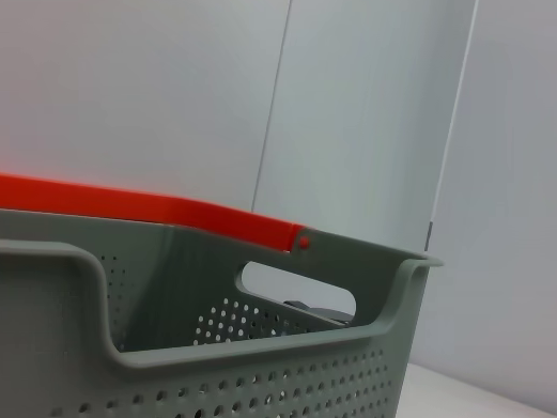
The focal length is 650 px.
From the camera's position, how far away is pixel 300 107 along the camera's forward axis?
676 mm

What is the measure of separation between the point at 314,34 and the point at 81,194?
0.310 meters

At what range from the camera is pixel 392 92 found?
2.644ft

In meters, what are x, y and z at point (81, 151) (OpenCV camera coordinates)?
(-0.147, -0.043, 0.488)

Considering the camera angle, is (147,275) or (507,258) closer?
(147,275)

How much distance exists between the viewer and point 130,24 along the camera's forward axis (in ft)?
1.639

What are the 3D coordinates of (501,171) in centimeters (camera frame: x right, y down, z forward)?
(30.6, -5.1, 89.7)

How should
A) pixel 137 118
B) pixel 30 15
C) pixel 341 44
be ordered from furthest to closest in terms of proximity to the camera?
pixel 341 44
pixel 137 118
pixel 30 15

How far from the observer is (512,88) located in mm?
894

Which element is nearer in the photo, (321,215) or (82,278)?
(82,278)

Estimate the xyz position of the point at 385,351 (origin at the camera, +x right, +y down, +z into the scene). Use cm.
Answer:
(6.0, 8.0, 36.8)

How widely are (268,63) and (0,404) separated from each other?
0.483m

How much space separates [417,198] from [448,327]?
19.1 centimetres

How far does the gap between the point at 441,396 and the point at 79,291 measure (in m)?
0.705

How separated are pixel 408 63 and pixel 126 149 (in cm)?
43.7

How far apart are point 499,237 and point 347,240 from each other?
0.494 meters

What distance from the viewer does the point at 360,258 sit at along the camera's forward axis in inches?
18.16

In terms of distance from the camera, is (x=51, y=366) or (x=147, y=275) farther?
(x=147, y=275)

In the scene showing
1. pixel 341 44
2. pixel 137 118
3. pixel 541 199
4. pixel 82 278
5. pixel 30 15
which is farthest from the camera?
pixel 541 199

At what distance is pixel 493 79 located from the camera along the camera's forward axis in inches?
35.77

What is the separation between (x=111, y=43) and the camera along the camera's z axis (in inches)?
19.30

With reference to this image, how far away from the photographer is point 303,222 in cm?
71.6

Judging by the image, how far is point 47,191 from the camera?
46.4 cm
